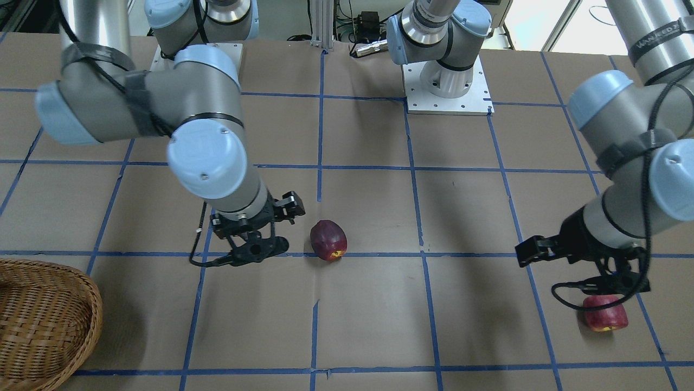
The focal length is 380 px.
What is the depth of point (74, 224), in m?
0.864
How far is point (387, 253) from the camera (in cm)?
86.2
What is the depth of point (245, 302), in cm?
79.6
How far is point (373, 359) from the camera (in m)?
0.747
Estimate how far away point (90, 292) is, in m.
0.724
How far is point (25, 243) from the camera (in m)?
0.830
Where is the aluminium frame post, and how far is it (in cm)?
(322, 10), 108.7 cm
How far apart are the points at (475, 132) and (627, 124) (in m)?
0.627
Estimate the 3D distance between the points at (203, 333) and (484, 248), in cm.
63.7
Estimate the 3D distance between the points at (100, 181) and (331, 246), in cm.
59.9
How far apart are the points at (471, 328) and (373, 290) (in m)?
0.218
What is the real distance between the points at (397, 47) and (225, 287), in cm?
69.1
